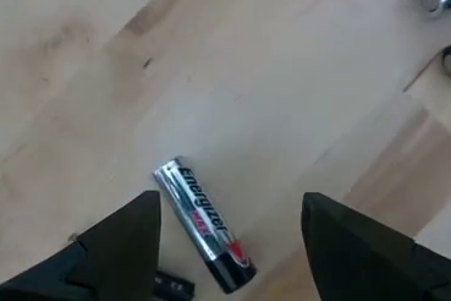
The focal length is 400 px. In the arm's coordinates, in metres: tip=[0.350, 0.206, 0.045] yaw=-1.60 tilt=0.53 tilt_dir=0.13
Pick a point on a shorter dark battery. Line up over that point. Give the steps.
Shorter dark battery: at (170, 291)
Going straight down, the gripper lands at: (235, 211)
Offset right in the image ~ -0.022 m
Offset up in the image ~ -0.028 m
Image right, in the arm's axes = (cos(yaw), sin(yaw)) = (cos(-1.60), sin(-1.60)) = (-0.029, -1.000)
Image up, in the arm's axes = (-sin(yaw), cos(yaw)) = (1.000, -0.029)
Move = offset right * image right + offset up * image up = -0.022 * (-0.029, -1.000) + (-0.028) * (1.000, -0.029) = (-0.027, 0.023) m
Goal = tip + move = (0.350, 0.206) + (-0.027, 0.023) = (0.323, 0.229) m
Distance to move = sqrt((-0.027)**2 + 0.023**2) = 0.035 m
Lined up already (within 0.02 m)? 0.035 >= 0.02, so no
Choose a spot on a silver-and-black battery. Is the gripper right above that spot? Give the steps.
Silver-and-black battery: at (204, 224)
Going straight down, the gripper lands at: (235, 211)
Offset right in the image ~ -0.011 m
Offset up in the image ~ -0.004 m
Image right, in the arm's axes = (cos(yaw), sin(yaw)) = (cos(-1.60), sin(-1.60)) = (-0.029, -1.000)
Image up, in the arm's axes = (-sin(yaw), cos(yaw)) = (1.000, -0.029)
Move = offset right * image right + offset up * image up = -0.011 * (-0.029, -1.000) + (-0.004) * (1.000, -0.029) = (-0.004, 0.011) m
Goal = tip + move = (0.350, 0.206) + (-0.004, 0.011) = (0.346, 0.217) m
Distance to move = sqrt((-0.004)**2 + 0.011**2) = 0.012 m
Lined up (within 0.02 m)? 0.012 < 0.02, so yes
